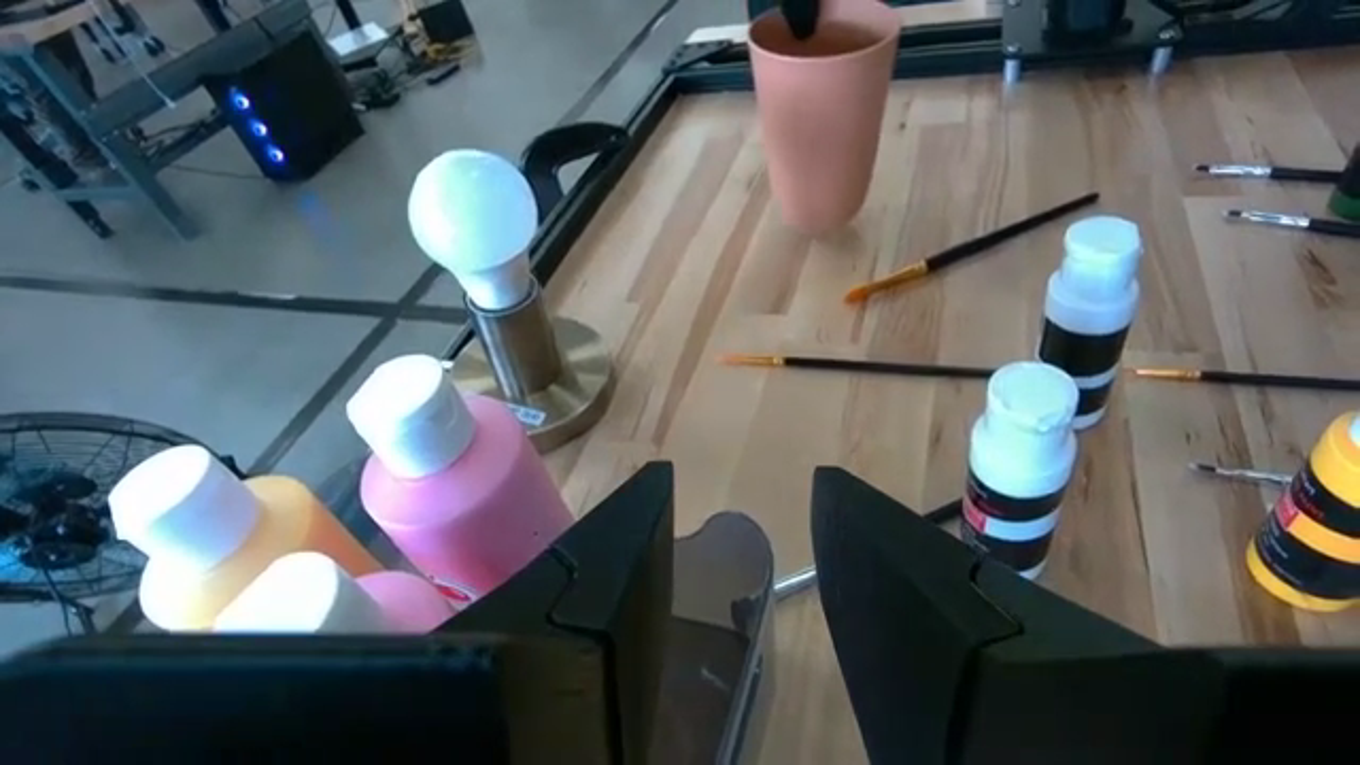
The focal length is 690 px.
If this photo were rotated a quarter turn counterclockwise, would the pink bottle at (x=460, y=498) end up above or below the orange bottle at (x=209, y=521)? above
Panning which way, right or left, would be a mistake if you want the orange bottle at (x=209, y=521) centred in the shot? right
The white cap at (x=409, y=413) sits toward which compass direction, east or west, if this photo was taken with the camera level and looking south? east
